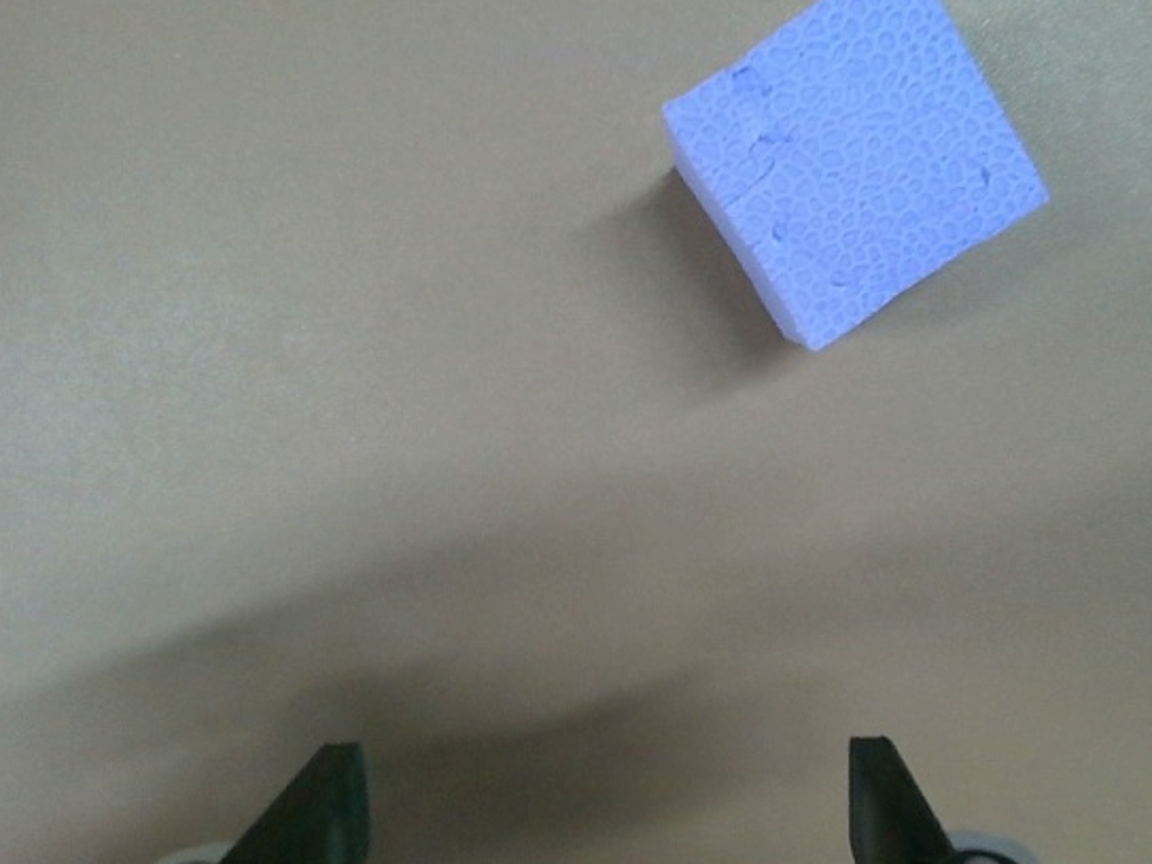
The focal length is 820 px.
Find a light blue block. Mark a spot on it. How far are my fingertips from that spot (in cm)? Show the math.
Where the fingertips would meet: pixel (611, 750), depth ≈ 16.4 cm
Light blue block: pixel (851, 156), depth ≈ 16.1 cm
Forward = object depth − fingertip depth = 16.1 − 16.4 = -0.3 cm
Right of the fingertips ≈ 4.8 cm
Down from the fingertips ≈ -11.8 cm
Straight-line distance = √(forward² + right² + down²) = √((-0.3)² + 4.8² + (-11.8)²) = 12.7 cm
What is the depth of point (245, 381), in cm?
24.3
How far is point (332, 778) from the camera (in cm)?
13.4
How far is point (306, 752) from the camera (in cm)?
26.2
